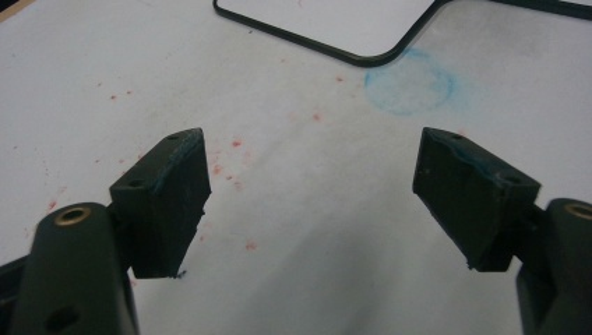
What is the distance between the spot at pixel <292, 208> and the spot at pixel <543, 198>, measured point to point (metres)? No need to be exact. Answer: 0.10
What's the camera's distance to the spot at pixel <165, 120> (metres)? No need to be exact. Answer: 0.19
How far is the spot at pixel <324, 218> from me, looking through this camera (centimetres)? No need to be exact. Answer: 13
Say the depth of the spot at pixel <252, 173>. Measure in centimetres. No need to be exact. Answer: 15
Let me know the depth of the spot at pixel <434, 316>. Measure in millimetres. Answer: 107
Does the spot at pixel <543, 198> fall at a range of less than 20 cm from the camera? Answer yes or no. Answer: yes
